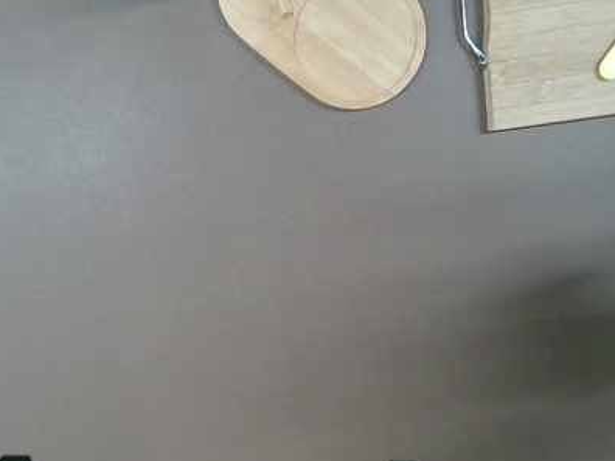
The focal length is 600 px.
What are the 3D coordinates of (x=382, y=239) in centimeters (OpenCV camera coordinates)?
(7.7, 1.0, 63.8)

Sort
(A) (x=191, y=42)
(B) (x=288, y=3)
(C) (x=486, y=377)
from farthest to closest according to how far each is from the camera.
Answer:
(C) (x=486, y=377) → (A) (x=191, y=42) → (B) (x=288, y=3)

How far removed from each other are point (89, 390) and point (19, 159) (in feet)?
0.84

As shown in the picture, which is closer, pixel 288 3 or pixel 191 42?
pixel 288 3

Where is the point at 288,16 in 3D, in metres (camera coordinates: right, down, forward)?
(-0.018, -0.189, 0.543)

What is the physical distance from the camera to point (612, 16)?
0.62m

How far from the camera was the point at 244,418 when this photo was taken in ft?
2.12

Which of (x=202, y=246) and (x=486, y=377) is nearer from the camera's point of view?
(x=202, y=246)

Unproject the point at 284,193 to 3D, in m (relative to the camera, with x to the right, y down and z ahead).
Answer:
(-0.024, -0.038, 0.625)

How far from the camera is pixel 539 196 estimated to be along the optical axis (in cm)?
64.7

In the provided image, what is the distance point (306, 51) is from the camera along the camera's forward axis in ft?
1.98

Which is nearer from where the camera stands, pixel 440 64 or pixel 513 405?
pixel 440 64

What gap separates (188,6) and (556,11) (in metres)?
0.35

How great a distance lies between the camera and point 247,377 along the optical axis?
64.2 centimetres

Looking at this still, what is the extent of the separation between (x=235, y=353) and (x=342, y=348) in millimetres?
115

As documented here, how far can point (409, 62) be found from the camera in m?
0.61

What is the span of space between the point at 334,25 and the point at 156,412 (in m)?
0.44

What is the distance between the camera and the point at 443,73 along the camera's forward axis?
0.63 metres

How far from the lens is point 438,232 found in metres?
0.64

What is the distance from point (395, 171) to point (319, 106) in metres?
0.10

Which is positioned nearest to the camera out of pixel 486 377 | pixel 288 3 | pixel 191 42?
pixel 288 3

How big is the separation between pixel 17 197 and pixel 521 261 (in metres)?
0.53

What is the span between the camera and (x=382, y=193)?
0.63 metres
